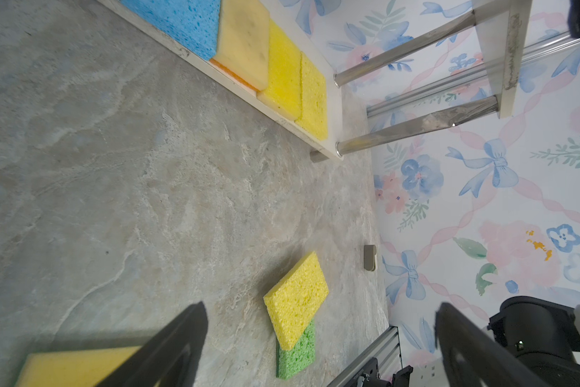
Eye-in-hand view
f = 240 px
Best lateral move for the gripper to clear the yellow sponge @ 294,300: right.
The way the yellow sponge @ 294,300 must go, vertically in the frame, to land at the green sponge @ 294,359 is down.
To line up with the gripper, the green sponge @ 294,359 must be moved to the right in this image.
